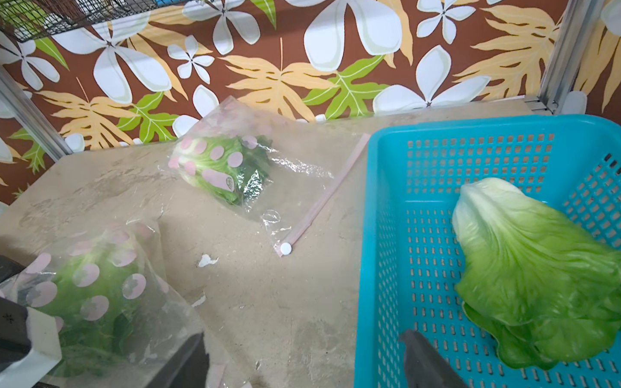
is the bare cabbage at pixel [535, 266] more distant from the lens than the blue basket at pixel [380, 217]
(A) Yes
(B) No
(B)
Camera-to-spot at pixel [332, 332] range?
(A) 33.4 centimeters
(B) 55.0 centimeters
(A)
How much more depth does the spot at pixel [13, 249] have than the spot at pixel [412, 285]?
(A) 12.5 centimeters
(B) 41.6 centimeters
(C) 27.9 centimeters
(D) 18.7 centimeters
(D)
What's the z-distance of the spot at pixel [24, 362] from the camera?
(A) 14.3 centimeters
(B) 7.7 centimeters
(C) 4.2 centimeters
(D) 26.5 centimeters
(A)
